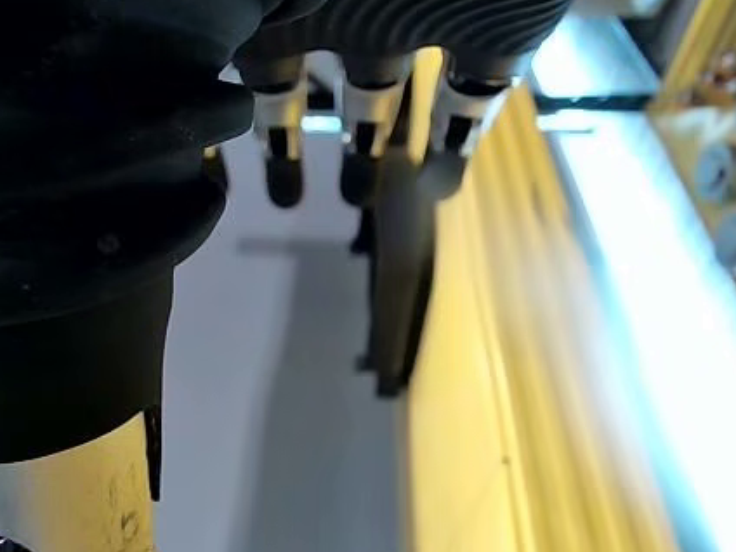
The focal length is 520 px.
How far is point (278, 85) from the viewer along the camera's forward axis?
0.430ft

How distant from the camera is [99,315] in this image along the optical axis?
0.211 feet

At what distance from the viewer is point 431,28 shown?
0.099 meters

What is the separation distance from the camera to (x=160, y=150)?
0.058m

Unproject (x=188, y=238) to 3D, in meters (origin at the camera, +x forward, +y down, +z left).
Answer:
(0.066, -0.005, 0.023)

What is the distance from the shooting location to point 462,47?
107 millimetres

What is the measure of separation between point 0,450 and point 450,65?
0.368 feet

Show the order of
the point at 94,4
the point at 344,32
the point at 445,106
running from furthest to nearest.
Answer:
the point at 445,106
the point at 344,32
the point at 94,4

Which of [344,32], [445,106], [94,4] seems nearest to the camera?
[94,4]

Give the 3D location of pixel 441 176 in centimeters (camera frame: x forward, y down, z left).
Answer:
(17.1, -3.2, -2.3)

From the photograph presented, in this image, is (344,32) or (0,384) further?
(344,32)

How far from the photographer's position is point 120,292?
0.205ft

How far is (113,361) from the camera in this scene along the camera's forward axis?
0.071 metres

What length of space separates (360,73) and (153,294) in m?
0.087

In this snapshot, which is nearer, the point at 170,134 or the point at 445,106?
the point at 170,134

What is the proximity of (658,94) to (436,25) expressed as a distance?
1.022 metres

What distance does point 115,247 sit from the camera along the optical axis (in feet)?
0.194

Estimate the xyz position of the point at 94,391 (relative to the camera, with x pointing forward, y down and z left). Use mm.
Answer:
(71, 16, 38)

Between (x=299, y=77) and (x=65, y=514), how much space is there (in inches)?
4.22

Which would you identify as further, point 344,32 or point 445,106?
point 445,106

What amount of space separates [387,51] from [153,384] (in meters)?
0.079

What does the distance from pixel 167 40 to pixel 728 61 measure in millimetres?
956

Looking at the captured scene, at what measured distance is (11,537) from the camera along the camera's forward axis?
0.076 meters
